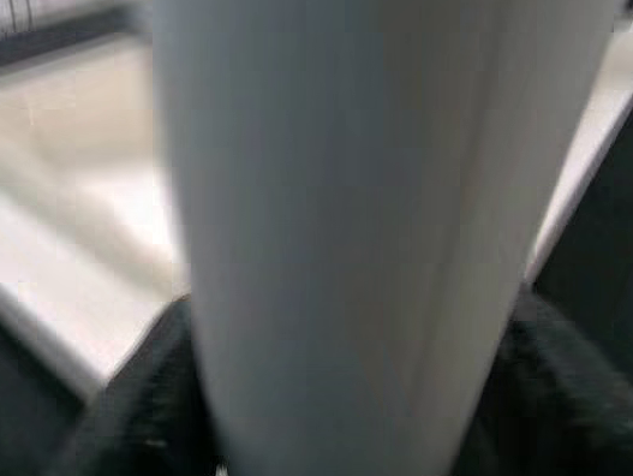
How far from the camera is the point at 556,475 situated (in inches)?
2.45

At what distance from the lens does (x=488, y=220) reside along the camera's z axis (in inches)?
2.09

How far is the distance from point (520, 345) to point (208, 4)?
5.6cm

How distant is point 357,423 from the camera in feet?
0.191

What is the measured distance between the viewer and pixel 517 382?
6.6cm

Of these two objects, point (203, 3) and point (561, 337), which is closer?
point (203, 3)

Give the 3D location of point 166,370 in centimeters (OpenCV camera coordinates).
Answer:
(-2.0, 1.8, 6.4)

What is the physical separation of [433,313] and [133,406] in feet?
0.125

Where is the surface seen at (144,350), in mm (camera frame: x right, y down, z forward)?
(-24, 16, 68)

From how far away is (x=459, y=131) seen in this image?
47 millimetres

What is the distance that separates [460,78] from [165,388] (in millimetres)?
50

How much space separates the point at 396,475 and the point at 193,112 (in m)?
0.052

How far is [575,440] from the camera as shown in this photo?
2.32 inches

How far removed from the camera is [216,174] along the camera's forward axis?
2.13 inches

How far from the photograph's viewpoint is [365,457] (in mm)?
61

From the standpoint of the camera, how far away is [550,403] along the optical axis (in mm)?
62

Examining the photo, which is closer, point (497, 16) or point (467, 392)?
point (497, 16)

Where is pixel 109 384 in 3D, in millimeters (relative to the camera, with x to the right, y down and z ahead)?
(-27, 19, 64)

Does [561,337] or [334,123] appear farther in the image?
[561,337]

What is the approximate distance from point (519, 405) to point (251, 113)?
0.052 m

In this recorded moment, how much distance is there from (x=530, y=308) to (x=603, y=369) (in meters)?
0.012
